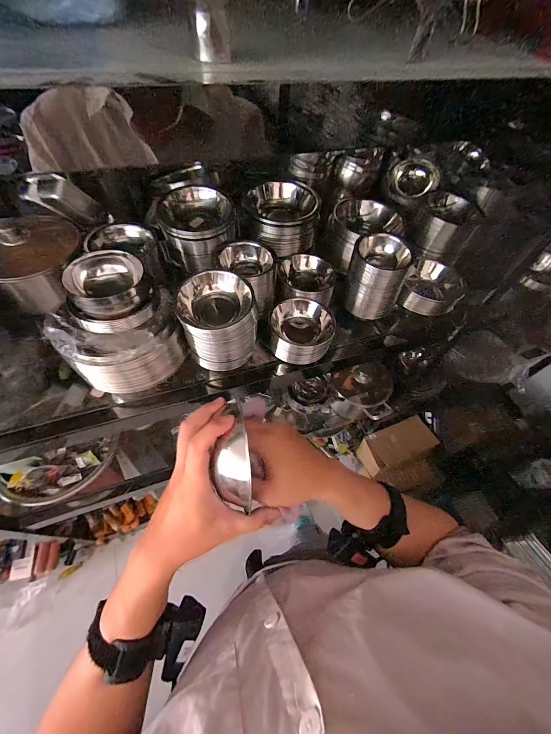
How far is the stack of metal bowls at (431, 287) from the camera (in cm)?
69.9
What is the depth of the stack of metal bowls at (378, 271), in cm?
64.6
